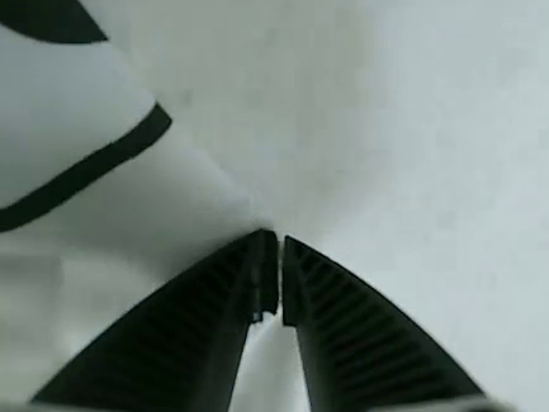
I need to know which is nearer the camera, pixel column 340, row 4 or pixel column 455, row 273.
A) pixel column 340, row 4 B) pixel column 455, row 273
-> A
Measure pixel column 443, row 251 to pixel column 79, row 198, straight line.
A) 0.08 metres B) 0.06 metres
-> A
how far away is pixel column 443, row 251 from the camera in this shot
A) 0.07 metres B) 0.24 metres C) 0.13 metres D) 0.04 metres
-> C
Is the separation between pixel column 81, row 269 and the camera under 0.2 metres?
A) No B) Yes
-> B
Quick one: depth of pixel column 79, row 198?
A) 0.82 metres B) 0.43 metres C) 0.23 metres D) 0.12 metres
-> D
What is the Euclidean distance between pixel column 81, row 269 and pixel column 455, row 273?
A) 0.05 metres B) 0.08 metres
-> B
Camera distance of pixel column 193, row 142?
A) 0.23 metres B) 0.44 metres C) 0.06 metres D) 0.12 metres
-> D
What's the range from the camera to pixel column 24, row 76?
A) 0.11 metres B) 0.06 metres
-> A
